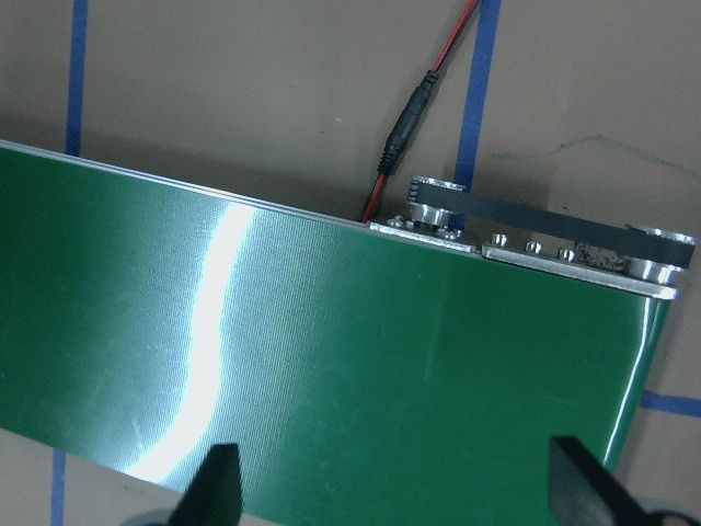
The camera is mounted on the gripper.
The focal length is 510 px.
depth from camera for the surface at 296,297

9.2 in

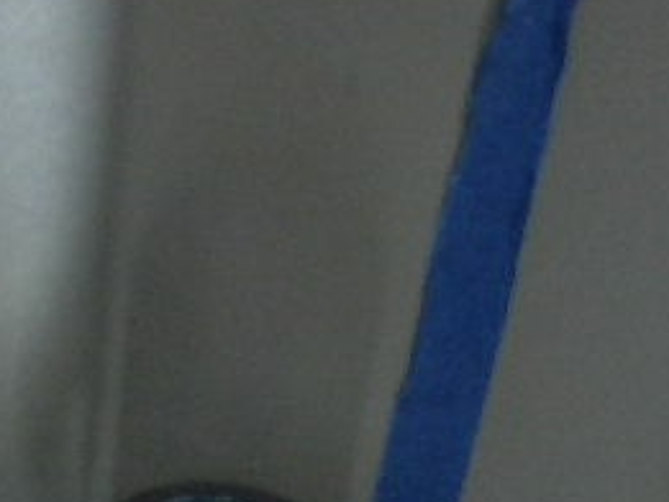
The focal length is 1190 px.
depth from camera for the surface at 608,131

5.6 in

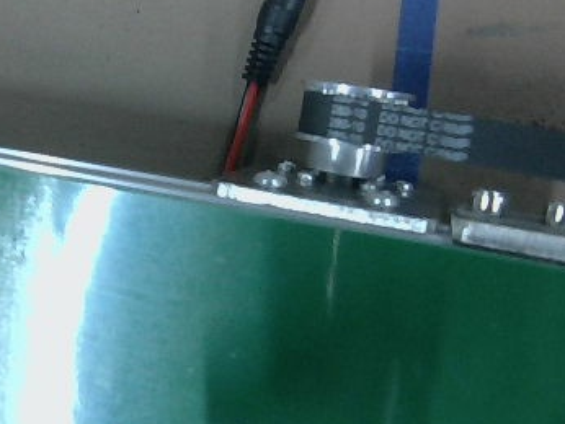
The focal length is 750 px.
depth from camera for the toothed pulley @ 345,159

7.3 in

